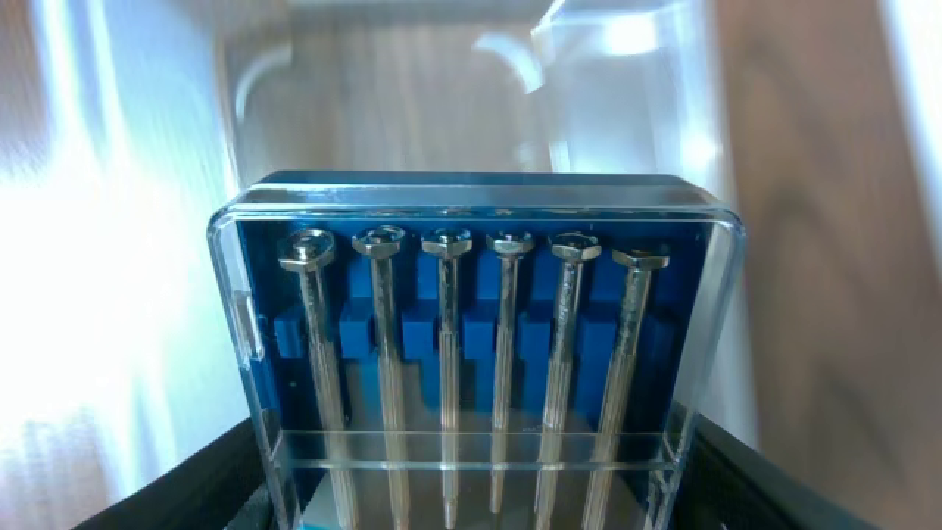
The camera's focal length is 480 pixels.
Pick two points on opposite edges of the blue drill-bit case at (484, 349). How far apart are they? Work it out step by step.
True size: about 7.1 cm
Endpoints: (236, 349), (714, 349)
Apparent size = 714 - 236 = 478 px
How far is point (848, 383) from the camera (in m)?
0.281
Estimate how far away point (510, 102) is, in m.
0.241
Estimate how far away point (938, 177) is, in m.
0.279
